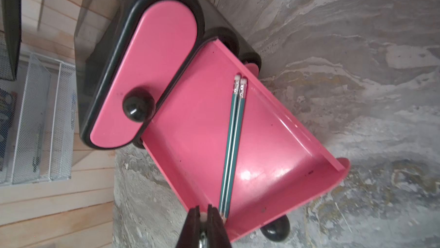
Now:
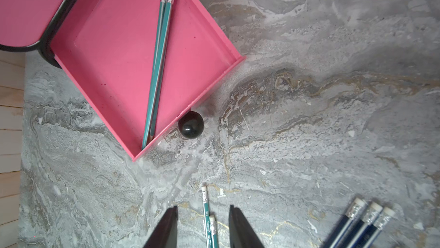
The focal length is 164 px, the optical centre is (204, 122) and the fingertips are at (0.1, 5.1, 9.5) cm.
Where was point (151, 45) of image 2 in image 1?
[223, 132]
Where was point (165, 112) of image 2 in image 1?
[238, 194]
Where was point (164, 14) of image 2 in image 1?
[237, 106]
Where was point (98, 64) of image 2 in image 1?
[175, 142]
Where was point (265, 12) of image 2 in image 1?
[363, 82]
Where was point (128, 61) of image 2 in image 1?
[202, 144]
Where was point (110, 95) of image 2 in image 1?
[184, 171]
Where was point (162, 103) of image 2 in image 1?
[235, 187]
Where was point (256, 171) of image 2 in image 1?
out of view
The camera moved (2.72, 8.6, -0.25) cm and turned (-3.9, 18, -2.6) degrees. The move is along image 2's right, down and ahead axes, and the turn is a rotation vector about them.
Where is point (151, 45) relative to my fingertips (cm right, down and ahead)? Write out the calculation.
Same point in image 1: (223, 132)
Lens distortion: small, but non-square pixels can throw off triangulation
Depth by eye: about 20.5 cm
Right of the camera: about -6.6 cm
Down from the camera: about -8.9 cm
Offset = (right, down, depth) - fingertips = (-6.6, -8.9, 20.5) - (0.1, 5.1, 9.5) = (-6.7, -14.0, 11.0) cm
Between the fingers? no
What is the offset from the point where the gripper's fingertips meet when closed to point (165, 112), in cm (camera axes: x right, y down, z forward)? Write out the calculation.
Same point in image 1: (238, 194)
Lens distortion: small
Without the rotation = (238, 194) rotated by (3.9, -18, 2.6) degrees = (183, 180)
Disparity in y = 180 - 112 = 68 px
Pixels from centre = 180 - 122 = 58 px
Depth = (focal length * move down - pixels from centre * move ahead) / disparity = (164 * 8.6 - 58 * (-0.25)) / 68 = (1410.4 - (-14.5)) / 68 = 1424.9 / 68 = 21.0 cm
Right of the camera = (x - centre x) * depth / focal length = (165 - 204) * 21.0 / 164 = -5.0 cm
Down from the camera = (y - centre y) * depth / focal length = (112 - 122) * 21.0 / 164 = -1.3 cm
Offset = (right, down, depth) - fingertips = (-5.0, -1.3, 21.0) - (0.1, 5.1, 9.5) = (-5.1, -6.4, 11.5) cm
Between the fingers? no
